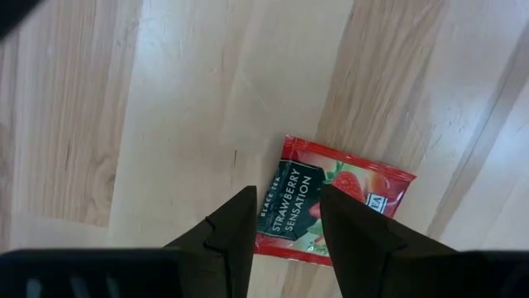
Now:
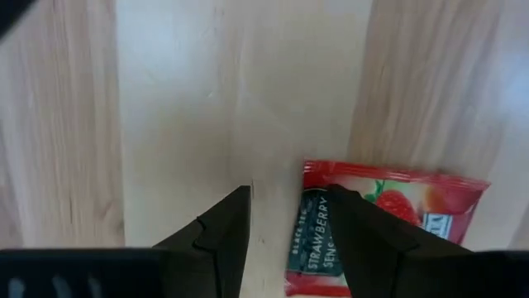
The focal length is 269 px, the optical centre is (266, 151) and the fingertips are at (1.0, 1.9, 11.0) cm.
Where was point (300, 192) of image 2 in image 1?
[277, 163]
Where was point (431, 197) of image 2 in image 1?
[375, 181]
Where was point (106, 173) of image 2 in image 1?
[108, 127]
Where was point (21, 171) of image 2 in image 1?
[27, 114]
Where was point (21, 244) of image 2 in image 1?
[11, 189]
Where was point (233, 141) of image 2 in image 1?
[225, 117]
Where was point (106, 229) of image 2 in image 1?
[97, 179]
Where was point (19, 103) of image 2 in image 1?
[39, 50]
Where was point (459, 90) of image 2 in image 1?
[402, 99]
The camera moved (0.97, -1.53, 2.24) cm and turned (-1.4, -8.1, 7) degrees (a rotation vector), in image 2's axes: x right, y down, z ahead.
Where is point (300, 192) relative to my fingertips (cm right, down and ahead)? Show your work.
In image 1: (277, 163)
Lens distortion: small
With the camera's turn undone = (277, 163) rotated by (1.4, 8.1, -7) degrees = (316, 153)
Shift in y = 153 − 192 = -39 px
Pixels from centre = 153 − 151 = 2 px
Depth = (focal length × move down − pixels from centre × move ahead) ÷ shift = (269 × (-1.53) − 2 × 2.24) ÷ (-39) = (-411.57 − 4.48) ÷ (-39) = -416.05 ÷ (-39) = 10.7 cm
Right of the camera = (x − centre x) × depth ÷ focal length = (300 − 266) × 10.7 ÷ 269 = 1.4 cm
Down from the camera = (y − centre y) × depth ÷ focal length = (192 − 151) × 10.7 ÷ 269 = 1.6 cm
From the fingertips = (right, down, depth) − fingertips = (1.4, 1.6, 10.7) − (1.0, 1.9, 11.0) = (0.4, -0.3, -0.3) cm
Between the fingers? yes
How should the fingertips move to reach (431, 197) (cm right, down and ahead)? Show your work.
In image 1: (375, 181)
Lens distortion: small
With the camera's turn undone = (375, 181) rotated by (1.4, 8.1, -7) degrees = (425, 159)
Shift in y = 159 − 197 = -38 px
Pixels from centre = 159 − 151 = 8 px
Depth = (focal length × move down − pixels from centre × move ahead) ÷ shift = (269 × (-1.53) − 8 × 2.24) ÷ (-38) = (-411.57 − 17.92) ÷ (-38) = -429.49 ÷ (-38) = 11.3 cm
Right of the camera = (x − centre x) × depth ÷ focal length = (431 − 266) × 11.3 ÷ 269 = 6.9 cm
Down from the camera = (y − centre y) × depth ÷ focal length = (197 − 151) × 11.3 ÷ 269 = 1.9 cm
From the fingertips = (right, down, depth) − fingertips = (6.9, 1.9, 11.3) − (1.0, 1.9, 11.0) = (5.9, 0.0, 0.3) cm
Between the fingers? no
